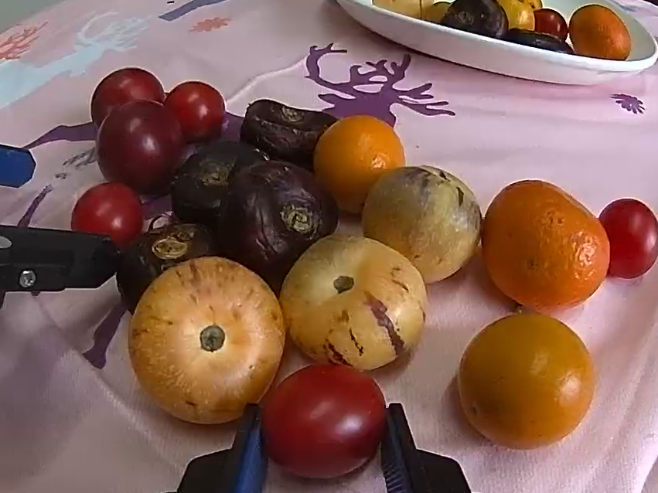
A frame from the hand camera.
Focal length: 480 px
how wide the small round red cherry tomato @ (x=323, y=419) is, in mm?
30 millimeters
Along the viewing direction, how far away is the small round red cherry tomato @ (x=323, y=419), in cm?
10.8 centimeters
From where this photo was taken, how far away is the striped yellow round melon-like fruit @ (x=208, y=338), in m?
0.114 meters
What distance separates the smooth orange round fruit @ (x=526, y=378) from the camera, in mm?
109 millimeters
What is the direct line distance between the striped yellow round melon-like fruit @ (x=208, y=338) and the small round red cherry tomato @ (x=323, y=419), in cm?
3.4 centimeters
